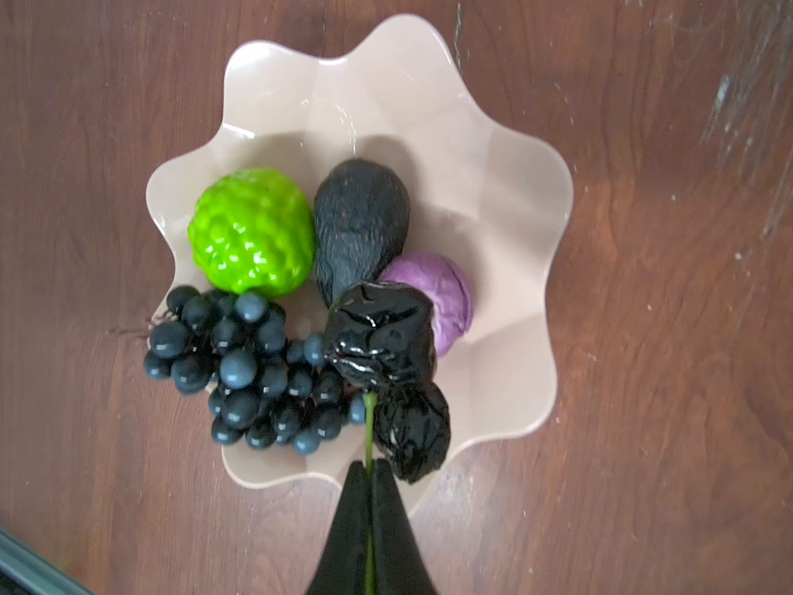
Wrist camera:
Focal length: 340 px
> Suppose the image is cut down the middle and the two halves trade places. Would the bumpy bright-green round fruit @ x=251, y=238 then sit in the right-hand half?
yes
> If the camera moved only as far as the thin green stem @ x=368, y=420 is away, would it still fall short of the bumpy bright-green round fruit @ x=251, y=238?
yes
